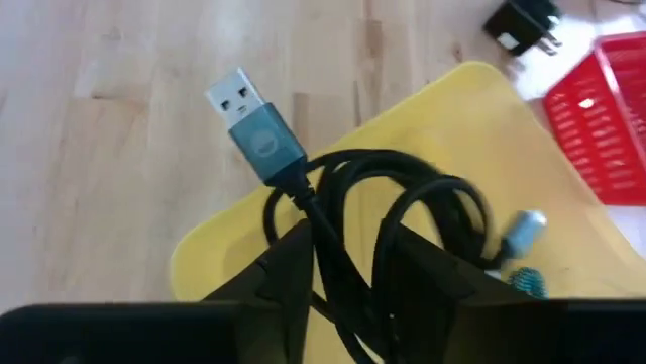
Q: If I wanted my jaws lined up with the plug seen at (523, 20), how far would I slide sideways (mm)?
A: Right: 141 mm.
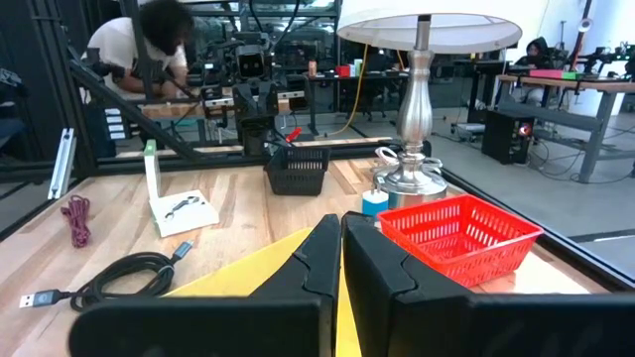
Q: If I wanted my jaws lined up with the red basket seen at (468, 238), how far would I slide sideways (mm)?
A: Right: 199 mm.
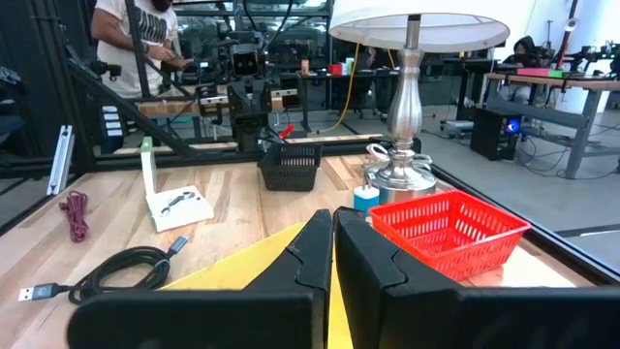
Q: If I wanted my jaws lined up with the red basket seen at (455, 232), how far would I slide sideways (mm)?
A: Right: 197 mm.
